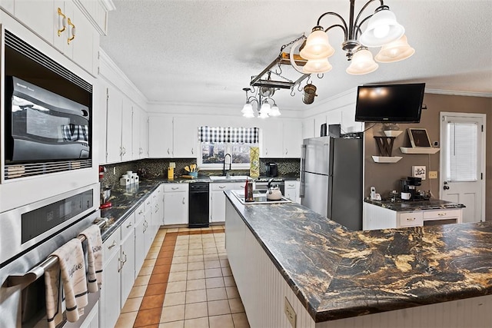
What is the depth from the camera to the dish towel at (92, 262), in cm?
134.0
